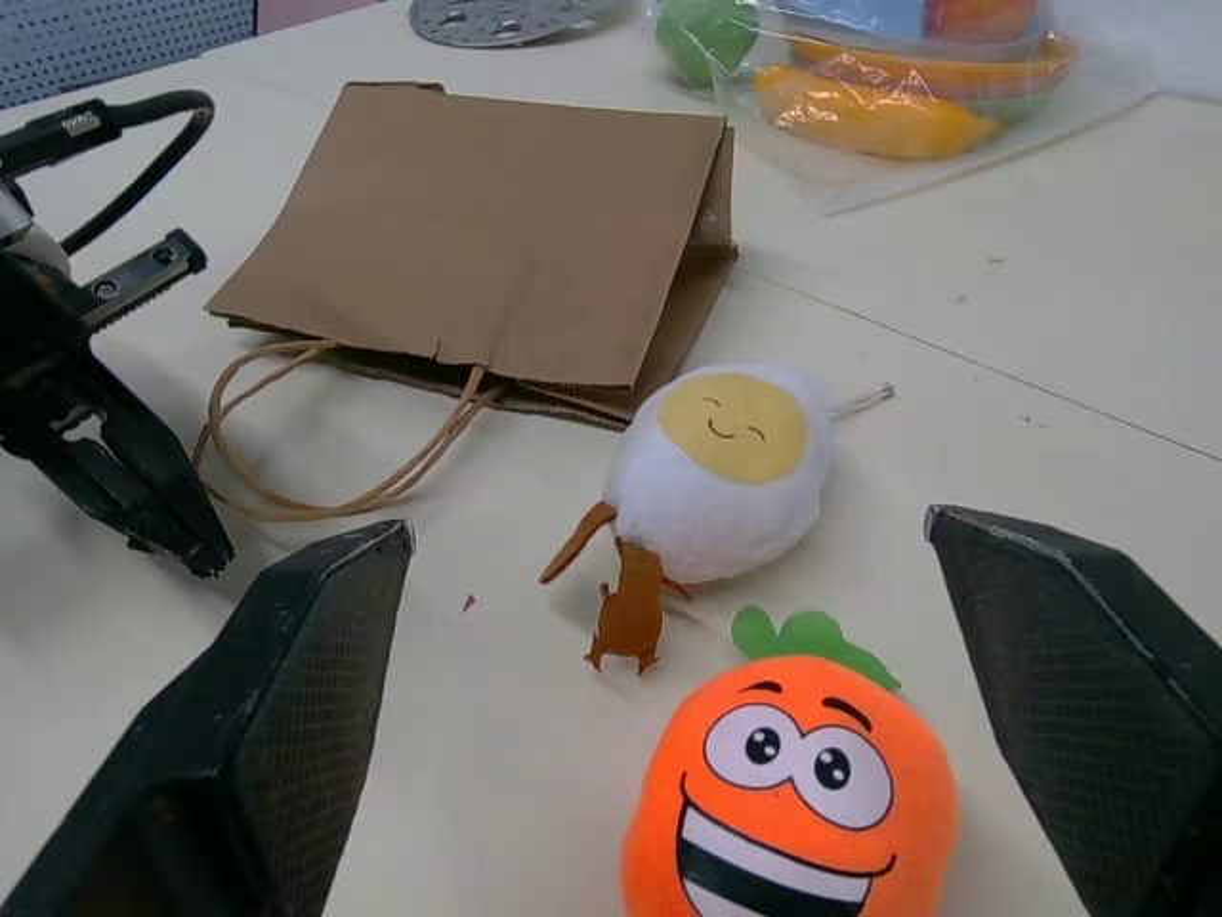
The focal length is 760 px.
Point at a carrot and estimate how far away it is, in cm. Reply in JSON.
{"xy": [795, 793], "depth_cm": 15.4}
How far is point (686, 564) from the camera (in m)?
0.224
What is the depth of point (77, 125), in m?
0.186
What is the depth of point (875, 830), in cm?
15.0
